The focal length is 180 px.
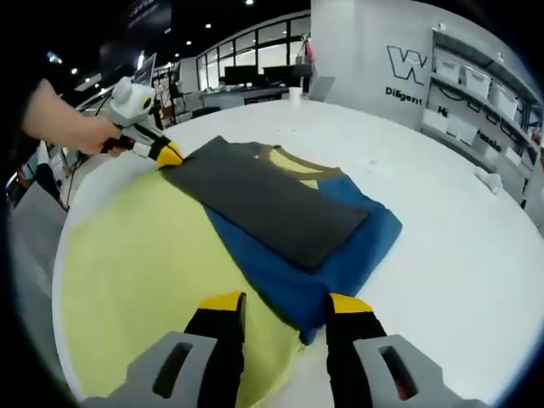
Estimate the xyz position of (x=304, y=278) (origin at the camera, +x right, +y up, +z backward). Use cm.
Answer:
(1.7, -4.9, -12.7)

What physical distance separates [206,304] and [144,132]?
1.022 feet

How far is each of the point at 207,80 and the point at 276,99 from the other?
157.85 inches

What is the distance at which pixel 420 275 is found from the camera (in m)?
0.125

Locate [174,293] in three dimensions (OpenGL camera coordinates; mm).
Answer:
(-88, -67, -118)

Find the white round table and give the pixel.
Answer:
(459, 255)

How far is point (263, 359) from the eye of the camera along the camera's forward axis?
0.086 meters

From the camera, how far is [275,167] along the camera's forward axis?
0.254 m

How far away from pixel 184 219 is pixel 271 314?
13.9 cm

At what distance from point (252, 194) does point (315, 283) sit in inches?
4.90

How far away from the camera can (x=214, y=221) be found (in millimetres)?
176

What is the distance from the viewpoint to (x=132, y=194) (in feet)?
0.739

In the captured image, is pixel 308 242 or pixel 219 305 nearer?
pixel 219 305

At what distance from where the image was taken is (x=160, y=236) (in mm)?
161

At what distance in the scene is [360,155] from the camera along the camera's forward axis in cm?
30.7

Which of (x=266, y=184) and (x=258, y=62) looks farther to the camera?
(x=258, y=62)

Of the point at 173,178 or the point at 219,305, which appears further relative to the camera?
the point at 173,178

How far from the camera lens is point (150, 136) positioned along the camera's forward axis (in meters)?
0.233
